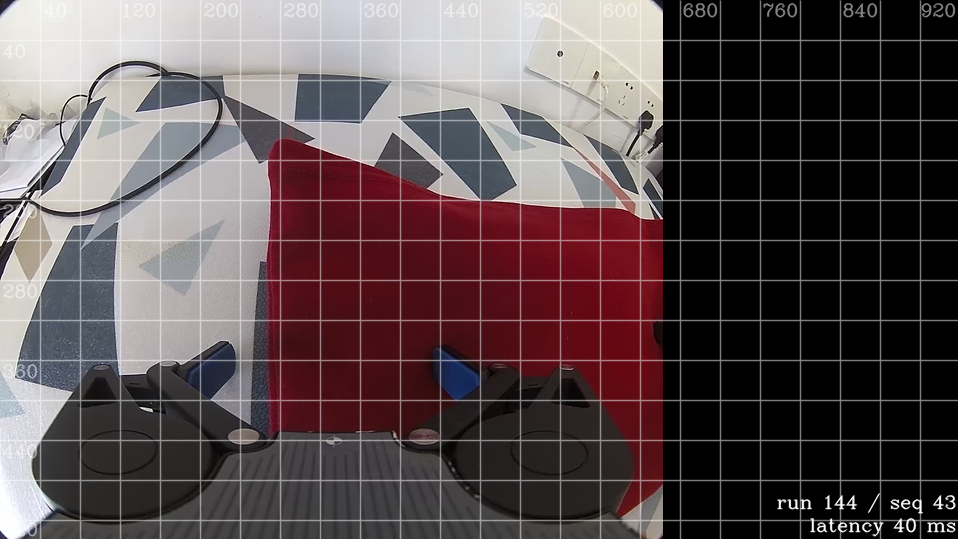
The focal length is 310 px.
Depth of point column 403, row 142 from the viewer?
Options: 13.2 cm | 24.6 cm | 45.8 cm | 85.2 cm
24.6 cm

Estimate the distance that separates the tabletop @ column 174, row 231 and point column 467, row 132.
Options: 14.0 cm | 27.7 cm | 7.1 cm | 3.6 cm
27.7 cm

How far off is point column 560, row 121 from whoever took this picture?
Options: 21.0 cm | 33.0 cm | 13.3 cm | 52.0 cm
33.0 cm

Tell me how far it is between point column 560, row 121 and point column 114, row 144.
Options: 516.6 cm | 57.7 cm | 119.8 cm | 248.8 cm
57.7 cm

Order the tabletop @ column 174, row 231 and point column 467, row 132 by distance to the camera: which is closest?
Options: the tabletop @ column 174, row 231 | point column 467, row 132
the tabletop @ column 174, row 231

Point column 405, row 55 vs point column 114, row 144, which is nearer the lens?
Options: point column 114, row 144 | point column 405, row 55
point column 114, row 144

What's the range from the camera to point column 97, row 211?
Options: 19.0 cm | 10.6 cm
19.0 cm

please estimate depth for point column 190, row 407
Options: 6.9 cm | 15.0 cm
6.9 cm

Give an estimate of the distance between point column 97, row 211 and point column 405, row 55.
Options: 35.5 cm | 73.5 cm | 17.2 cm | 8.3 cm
35.5 cm

